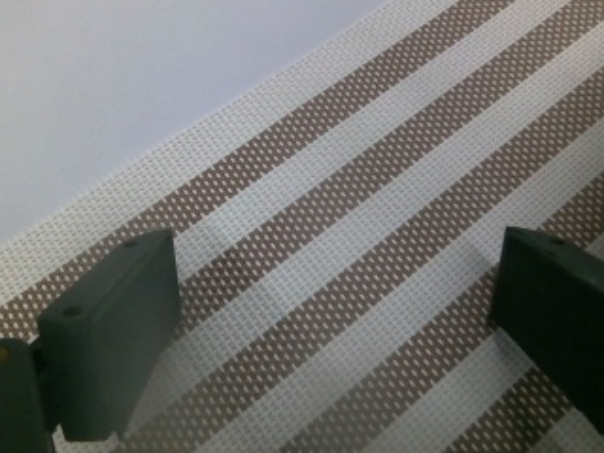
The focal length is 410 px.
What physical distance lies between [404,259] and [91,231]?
8.3 centimetres

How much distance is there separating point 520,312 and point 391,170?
5.0 cm

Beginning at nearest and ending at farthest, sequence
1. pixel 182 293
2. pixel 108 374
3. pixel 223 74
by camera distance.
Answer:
pixel 108 374
pixel 182 293
pixel 223 74

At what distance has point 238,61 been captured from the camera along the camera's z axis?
12.6cm

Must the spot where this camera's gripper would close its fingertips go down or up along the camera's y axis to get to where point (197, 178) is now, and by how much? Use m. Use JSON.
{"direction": "up", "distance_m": 0.020}

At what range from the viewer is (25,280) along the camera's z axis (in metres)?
0.104

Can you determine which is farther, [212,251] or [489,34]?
[489,34]

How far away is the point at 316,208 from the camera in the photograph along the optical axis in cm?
11.0

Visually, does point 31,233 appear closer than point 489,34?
Yes

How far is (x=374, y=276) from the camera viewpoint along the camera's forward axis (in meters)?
0.104

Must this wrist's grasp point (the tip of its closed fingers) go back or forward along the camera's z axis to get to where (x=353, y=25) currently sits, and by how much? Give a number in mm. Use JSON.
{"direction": "forward", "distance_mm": 18}

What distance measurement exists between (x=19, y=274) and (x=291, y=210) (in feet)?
0.235

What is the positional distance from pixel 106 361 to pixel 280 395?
0.150 feet

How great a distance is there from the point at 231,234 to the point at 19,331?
0.185 feet

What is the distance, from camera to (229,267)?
105mm

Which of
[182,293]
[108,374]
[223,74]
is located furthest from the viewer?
[223,74]

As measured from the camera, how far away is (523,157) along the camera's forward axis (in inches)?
4.51

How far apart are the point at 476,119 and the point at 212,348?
9.6cm

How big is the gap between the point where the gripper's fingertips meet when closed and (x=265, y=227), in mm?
19

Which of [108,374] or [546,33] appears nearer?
[108,374]

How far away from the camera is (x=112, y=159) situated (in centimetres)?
11.6

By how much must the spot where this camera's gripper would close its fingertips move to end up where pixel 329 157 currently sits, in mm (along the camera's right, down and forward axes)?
(0, -26, 2)

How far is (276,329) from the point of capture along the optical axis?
0.328ft

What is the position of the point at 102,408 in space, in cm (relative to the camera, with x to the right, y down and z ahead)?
(-3.0, 2.7, 6.1)

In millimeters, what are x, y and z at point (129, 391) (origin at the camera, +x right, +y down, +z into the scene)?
(-29, 28, 68)

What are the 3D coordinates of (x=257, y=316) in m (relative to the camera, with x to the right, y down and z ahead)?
(-0.011, 0.022, 0.101)

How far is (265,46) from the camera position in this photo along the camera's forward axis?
0.420 feet
